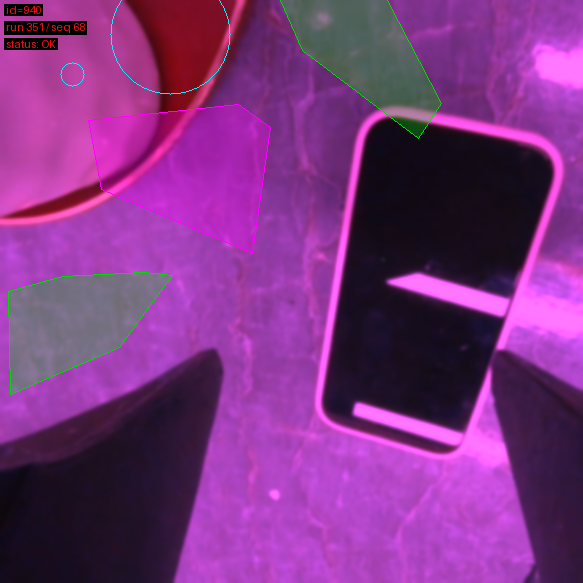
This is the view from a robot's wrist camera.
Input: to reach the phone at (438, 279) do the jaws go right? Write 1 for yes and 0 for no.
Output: 1
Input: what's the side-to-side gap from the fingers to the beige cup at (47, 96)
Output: Left: 0.09 metres.
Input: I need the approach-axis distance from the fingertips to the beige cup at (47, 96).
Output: 0.05 metres.
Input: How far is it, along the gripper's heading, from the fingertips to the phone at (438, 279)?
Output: 0.05 metres.
